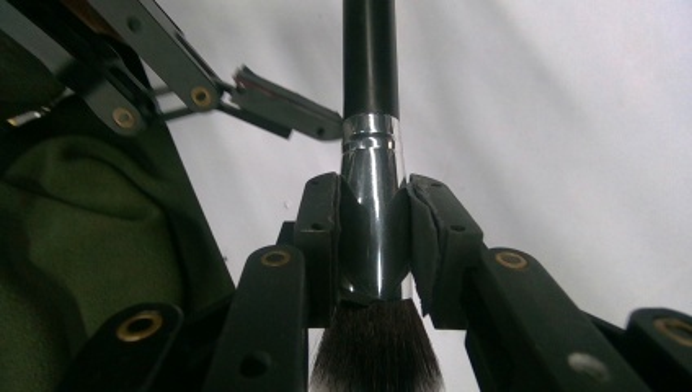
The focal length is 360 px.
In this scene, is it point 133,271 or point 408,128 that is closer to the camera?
point 408,128

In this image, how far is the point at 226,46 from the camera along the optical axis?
24.3cm

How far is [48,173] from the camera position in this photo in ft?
1.083

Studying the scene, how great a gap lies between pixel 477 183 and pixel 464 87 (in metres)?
0.054

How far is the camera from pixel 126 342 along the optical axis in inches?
2.11

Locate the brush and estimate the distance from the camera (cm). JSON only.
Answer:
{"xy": [371, 90], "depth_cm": 9.0}

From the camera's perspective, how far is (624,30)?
0.174 m

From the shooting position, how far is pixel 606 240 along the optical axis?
0.166 metres

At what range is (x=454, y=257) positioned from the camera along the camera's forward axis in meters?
0.068

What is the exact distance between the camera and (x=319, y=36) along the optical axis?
0.737 ft

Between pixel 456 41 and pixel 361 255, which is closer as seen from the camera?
pixel 361 255

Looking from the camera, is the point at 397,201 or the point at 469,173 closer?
the point at 397,201

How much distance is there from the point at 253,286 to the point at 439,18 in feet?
0.645

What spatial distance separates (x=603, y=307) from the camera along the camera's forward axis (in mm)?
163

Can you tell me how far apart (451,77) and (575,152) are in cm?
7.4

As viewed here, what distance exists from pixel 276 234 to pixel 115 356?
16.6 cm

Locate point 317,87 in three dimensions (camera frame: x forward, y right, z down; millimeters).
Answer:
(221, -17, -67)

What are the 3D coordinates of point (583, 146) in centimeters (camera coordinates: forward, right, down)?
(17.3, 11.7, -2.4)
